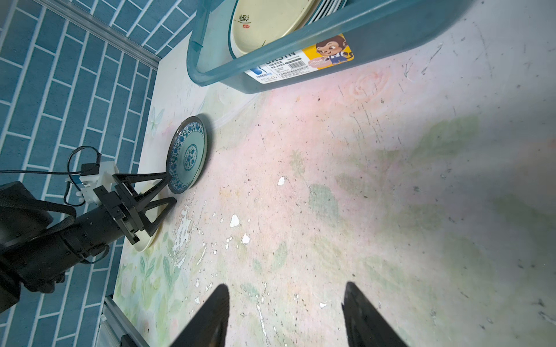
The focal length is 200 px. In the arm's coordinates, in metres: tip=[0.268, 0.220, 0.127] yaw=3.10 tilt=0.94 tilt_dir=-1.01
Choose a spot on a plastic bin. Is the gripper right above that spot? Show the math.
Plastic bin: pixel (300, 45)
Where the gripper would land: (357, 265)
Error right in the picture ≈ -0.005 m
Error up in the picture ≈ 0.171 m
Picture right, in the arm's axes = (cos(yaw), sin(yaw)) = (cos(3.10), sin(3.10)) = (-0.999, 0.042)
Picture up, in the arm's axes = (-sin(yaw), cos(yaw)) = (-0.042, -0.999)
Move = error right × picture right + error up × picture up = -0.005 × (-0.999, 0.042) + 0.171 × (-0.042, -0.999) = (-0.002, -0.171) m
Goal = tip + move = (0.268, 0.220) + (-0.002, -0.171) = (0.266, 0.049) m
Distance to move = √((-0.002)² + (-0.171)²) = 0.171 m
Lined up (within 0.02 m)? 0.171 ≥ 0.02, so no
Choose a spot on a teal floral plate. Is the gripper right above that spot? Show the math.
Teal floral plate: pixel (187, 155)
Where the gripper would land: (357, 265)
Error right in the picture ≈ -0.331 m
Error up in the picture ≈ 0.177 m
Picture right, in the arm's axes = (cos(yaw), sin(yaw)) = (cos(3.10), sin(3.10)) = (-0.999, 0.042)
Picture up, in the arm's axes = (-sin(yaw), cos(yaw)) = (-0.042, -0.999)
Move = error right × picture right + error up × picture up = -0.331 × (-0.999, 0.042) + 0.177 × (-0.042, -0.999) = (0.323, -0.191) m
Goal = tip + move = (0.268, 0.220) + (0.323, -0.191) = (0.591, 0.029) m
Distance to move = √(0.323² + (-0.191)²) = 0.375 m
Lined up (within 0.02 m)? 0.375 ≥ 0.02, so no
